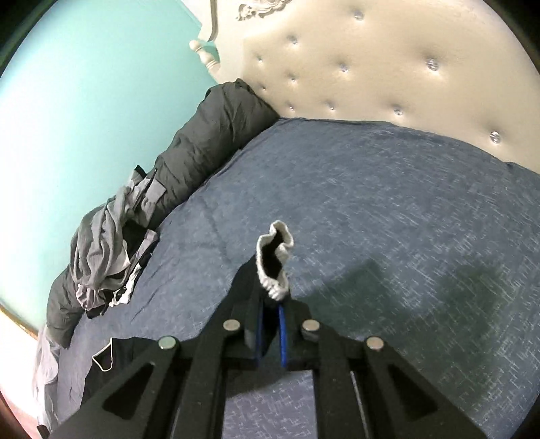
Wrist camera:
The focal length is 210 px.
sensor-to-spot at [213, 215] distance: 54.1 cm
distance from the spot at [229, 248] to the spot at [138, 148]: 82.3 cm
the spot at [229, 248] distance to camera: 40.8 cm
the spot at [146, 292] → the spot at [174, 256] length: 13.9 cm
